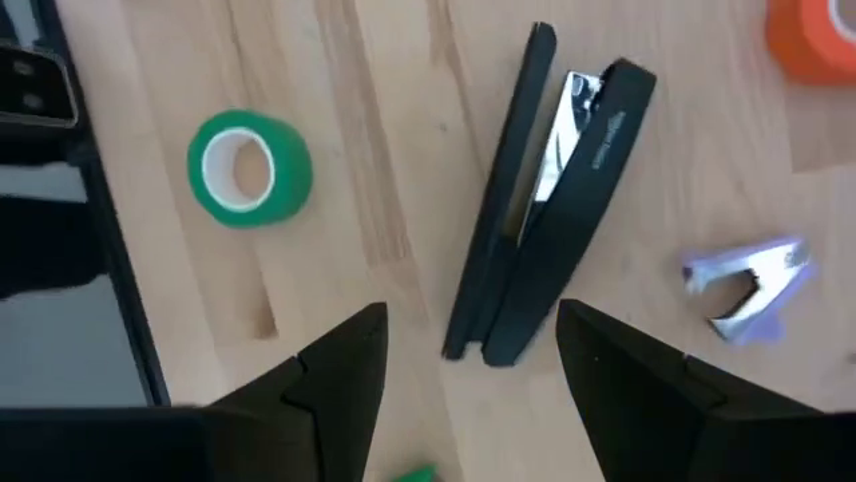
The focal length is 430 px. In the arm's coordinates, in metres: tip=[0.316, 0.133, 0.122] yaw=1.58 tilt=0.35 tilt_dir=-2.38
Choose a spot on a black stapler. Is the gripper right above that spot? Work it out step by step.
Black stapler: at (522, 263)
Where the gripper would land: (501, 263)
Error right in the image ≈ 0.009 m
Error up in the image ≈ 0.001 m
Image right, in the arm's axes = (cos(yaw), sin(yaw)) = (cos(1.58), sin(1.58)) = (-0.009, 1.000)
Image up, in the arm's axes = (-sin(yaw), cos(yaw)) = (-1.000, -0.009)
Move = error right × image right + error up × image up = 0.009 × (-0.009, 1.000) + 0.001 × (-1.000, -0.009) = (-0.001, 0.009) m
Target = tip + move = (0.316, 0.133) + (-0.001, 0.009) = (0.315, 0.142) m
Length of the move = √((-0.001)² + 0.009²) = 0.009 m
Lined up (within 0.02 m)? 0.009 < 0.02, so yes
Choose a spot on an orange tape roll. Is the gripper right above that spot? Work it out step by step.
Orange tape roll: at (809, 24)
Where the gripper would land: (501, 263)
Error right in the image ≈ 0.118 m
Error up in the image ≈ 0.099 m
Image right, in the arm's axes = (cos(yaw), sin(yaw)) = (cos(1.58), sin(1.58)) = (-0.009, 1.000)
Image up, in the arm's axes = (-sin(yaw), cos(yaw)) = (-1.000, -0.009)
Move = error right × image right + error up × image up = 0.118 × (-0.009, 1.000) + 0.099 × (-1.000, -0.009) = (-0.100, 0.117) m
Target = tip + move = (0.316, 0.133) + (-0.100, 0.117) = (0.216, 0.250) m
Length of the move = √((-0.100)² + 0.117²) = 0.154 m
Lined up (within 0.02 m)? 0.154 ≥ 0.02, so no
